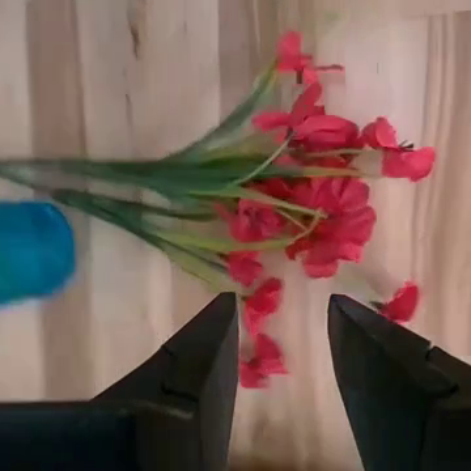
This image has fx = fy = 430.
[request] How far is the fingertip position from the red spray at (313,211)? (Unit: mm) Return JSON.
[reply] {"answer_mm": 92}
